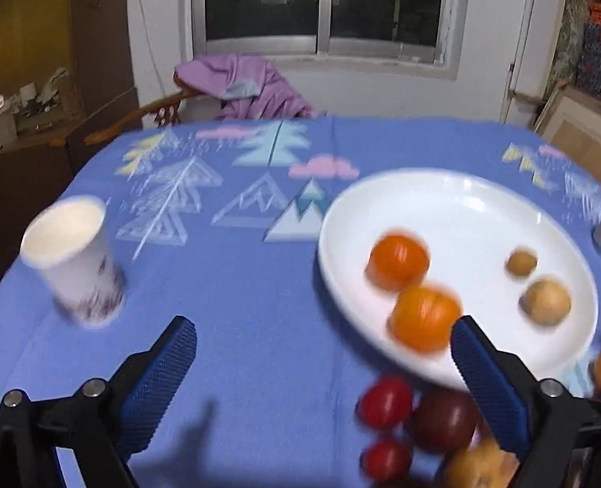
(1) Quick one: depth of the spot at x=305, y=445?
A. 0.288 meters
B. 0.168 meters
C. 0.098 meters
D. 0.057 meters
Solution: B
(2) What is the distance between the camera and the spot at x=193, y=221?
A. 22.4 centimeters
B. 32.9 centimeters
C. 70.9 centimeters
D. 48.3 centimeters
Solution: B
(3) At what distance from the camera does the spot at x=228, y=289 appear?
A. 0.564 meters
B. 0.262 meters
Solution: B
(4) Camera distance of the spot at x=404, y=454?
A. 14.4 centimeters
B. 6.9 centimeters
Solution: A
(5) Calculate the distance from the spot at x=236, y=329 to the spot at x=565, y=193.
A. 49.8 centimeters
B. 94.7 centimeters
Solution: A
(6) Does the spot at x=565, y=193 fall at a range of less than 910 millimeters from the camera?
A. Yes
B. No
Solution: A
